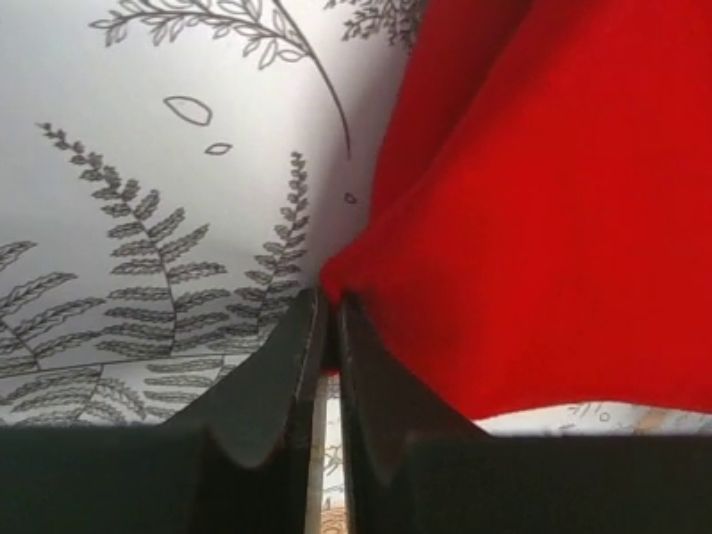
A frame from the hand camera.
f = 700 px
The depth offset of the spot at (612, 415) relative to the red cloth @ (652, 90) is ten centimetres.
The vector from the spot at (104, 406) to the red cloth @ (652, 90) has a length of thirteen centimetres.
The spot at (238, 211) has a depth from the camera of thirteen centimetres.
In the real scene, the spot at (612, 415) and the spot at (566, 4) are separated by seventeen centimetres, point to point.
Looking through the camera, the spot at (209, 304) is about fourteen centimetres away.
Going straight from the spot at (18, 359) to the spot at (238, 211) covers five centimetres.
Comparing the spot at (241, 343) and the spot at (566, 4), the more distant object is the spot at (241, 343).
